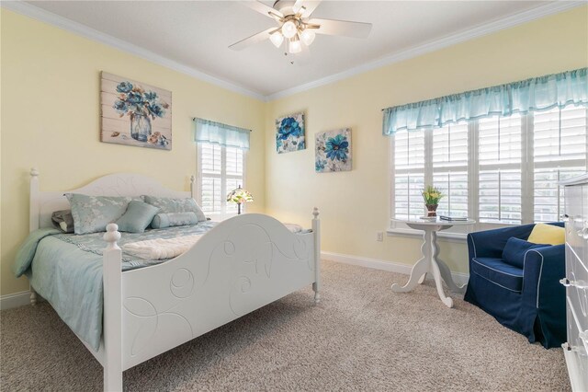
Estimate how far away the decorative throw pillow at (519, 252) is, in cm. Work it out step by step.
Opposite edges: (511, 237), (550, 245)
Physical size ≈ 31.3 cm
Size in the image = sqrt((550 - 511)^2 + (245 - 237)^2) = 40 px
Focal length ≈ 270 px
Depth = focal length * physical size / size in the image = 270 * 31.3 / 40 = 211.3 cm
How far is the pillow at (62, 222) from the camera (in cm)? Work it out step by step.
Opposite edges: (65, 209), (65, 232)
Physical size ≈ 20.1 cm
Size in the image = 232 - 209 = 23 px
Depth = focal length * physical size / size in the image = 270 * 20.1 / 23 = 236.0 cm
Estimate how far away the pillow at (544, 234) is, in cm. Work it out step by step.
Opposite edges: (529, 233), (565, 236)
Physical size ≈ 27.6 cm
Size in the image = sqrt((565 - 529)^2 + (236 - 233)^2) = 36 px
Depth = focal length * physical size / size in the image = 270 * 27.6 / 36 = 207.0 cm
